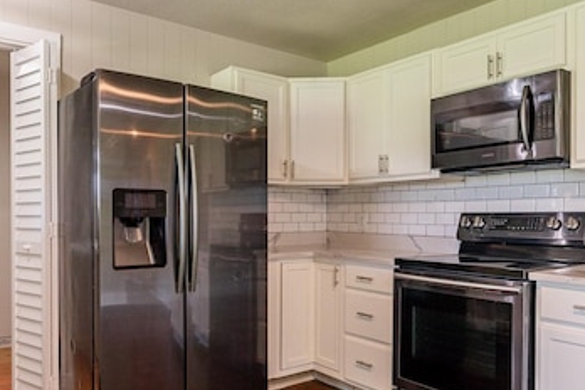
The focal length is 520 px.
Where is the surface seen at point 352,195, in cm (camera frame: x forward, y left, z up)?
(393, -46, -1)

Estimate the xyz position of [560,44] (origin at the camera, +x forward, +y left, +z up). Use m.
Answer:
(2.39, -1.24, 0.69)

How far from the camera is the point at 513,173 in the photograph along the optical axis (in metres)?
2.86

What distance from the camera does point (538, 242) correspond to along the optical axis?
262 cm

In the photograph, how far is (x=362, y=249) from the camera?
3.76m

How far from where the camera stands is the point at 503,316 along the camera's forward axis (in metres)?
2.17

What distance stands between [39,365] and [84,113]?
1404 mm

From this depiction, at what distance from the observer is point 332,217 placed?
4.11 m

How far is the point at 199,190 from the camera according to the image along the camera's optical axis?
103 inches

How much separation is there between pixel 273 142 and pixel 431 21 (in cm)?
128

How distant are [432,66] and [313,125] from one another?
3.01 ft

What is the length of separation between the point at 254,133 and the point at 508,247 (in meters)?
1.51

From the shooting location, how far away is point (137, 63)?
3.36 meters

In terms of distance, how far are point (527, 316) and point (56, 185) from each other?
2.46 metres

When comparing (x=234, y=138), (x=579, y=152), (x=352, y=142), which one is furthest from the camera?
(x=352, y=142)

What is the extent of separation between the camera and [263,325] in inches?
113

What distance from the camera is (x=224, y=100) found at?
275 cm

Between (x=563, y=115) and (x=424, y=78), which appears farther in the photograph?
(x=424, y=78)

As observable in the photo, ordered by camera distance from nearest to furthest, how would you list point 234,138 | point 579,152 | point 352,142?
point 579,152
point 234,138
point 352,142

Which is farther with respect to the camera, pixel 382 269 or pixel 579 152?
pixel 382 269

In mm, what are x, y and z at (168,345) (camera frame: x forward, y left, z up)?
(2506, 594, -731)

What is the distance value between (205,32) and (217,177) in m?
1.40

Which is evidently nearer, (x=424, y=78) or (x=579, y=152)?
(x=579, y=152)
